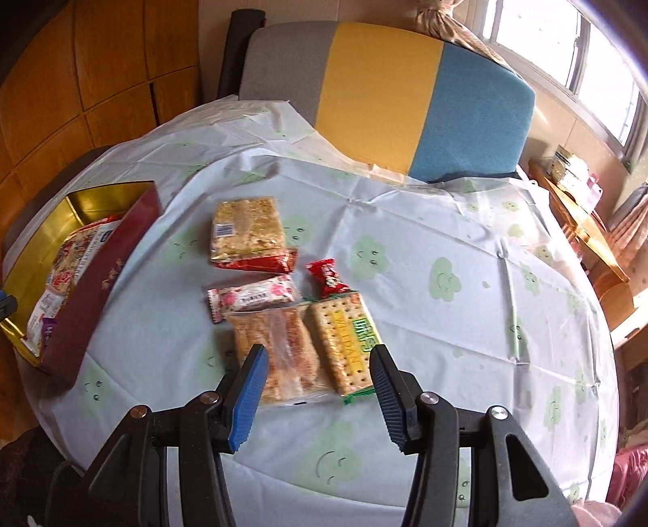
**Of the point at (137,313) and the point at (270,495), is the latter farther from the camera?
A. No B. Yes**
A

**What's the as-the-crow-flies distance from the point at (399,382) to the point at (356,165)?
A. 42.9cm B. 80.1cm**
B

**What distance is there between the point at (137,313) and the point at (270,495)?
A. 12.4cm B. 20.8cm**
B

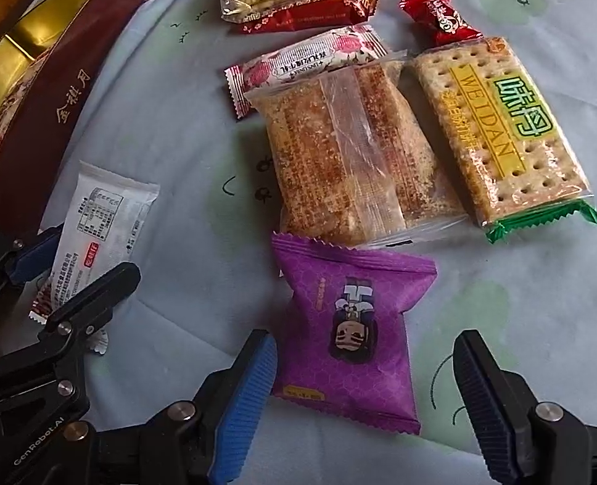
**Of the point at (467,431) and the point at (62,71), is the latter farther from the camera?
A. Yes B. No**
A

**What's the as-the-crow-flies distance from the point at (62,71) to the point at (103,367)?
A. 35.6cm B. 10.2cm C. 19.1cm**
C

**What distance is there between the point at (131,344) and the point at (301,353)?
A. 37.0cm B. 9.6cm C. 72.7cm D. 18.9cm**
B

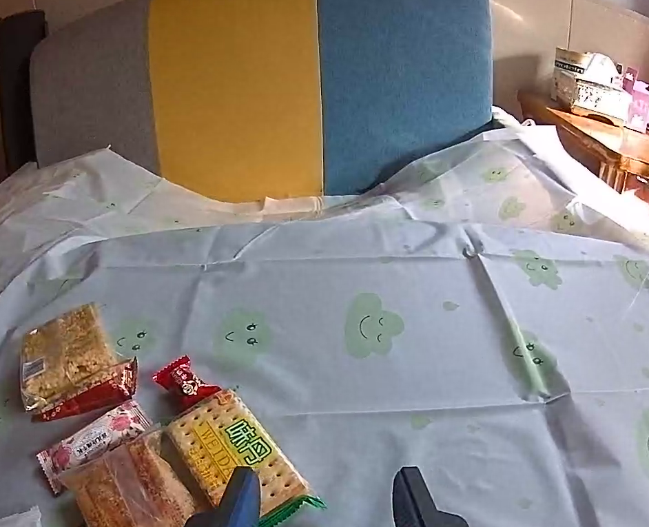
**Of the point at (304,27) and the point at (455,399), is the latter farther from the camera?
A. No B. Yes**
A

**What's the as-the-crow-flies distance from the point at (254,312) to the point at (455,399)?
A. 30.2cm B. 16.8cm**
B

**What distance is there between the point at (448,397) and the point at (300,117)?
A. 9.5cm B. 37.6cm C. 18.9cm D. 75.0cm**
D

